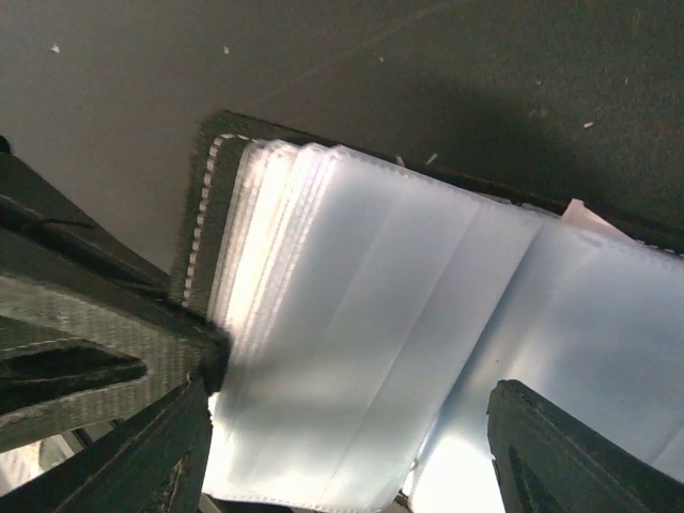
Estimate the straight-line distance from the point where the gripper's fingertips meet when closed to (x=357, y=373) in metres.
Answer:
0.01

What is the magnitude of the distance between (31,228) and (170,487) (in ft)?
0.22

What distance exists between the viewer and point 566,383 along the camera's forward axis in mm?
102

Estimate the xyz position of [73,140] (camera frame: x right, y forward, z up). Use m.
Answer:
(-0.158, 0.248, 0.070)

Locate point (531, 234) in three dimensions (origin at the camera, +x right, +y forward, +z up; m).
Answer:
(0.046, 0.099, 0.006)

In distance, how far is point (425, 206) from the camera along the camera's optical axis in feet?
0.30

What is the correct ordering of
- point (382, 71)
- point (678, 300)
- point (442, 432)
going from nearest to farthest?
1. point (678, 300)
2. point (442, 432)
3. point (382, 71)

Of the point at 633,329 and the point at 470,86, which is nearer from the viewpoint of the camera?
the point at 633,329

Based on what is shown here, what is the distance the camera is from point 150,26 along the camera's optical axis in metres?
0.21

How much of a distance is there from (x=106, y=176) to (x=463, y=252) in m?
0.21

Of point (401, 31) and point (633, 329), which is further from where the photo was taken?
point (401, 31)

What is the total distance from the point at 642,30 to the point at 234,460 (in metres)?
0.15

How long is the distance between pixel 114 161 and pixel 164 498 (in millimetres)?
195

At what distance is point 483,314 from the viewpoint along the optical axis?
4.17 inches

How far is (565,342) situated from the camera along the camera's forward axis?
102mm

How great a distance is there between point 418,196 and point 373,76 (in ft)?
0.23

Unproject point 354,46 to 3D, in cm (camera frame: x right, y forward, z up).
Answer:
(0.6, 14.5, 7.4)

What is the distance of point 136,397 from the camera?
3.76 inches

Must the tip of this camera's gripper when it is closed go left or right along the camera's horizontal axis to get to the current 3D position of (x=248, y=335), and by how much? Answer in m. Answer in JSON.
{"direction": "left", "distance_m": 0.023}

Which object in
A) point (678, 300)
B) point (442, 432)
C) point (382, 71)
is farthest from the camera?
point (382, 71)

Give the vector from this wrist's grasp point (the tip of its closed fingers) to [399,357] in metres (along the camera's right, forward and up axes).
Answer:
(0.013, 0.010, 0.008)

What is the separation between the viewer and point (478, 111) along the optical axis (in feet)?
0.40

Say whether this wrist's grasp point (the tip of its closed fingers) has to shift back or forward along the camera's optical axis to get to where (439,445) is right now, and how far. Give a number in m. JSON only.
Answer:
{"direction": "forward", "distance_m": 0.024}

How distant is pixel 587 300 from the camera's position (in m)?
0.10

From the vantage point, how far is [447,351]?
0.353 feet

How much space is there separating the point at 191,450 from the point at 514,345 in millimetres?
80

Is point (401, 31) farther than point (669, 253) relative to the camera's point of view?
Yes
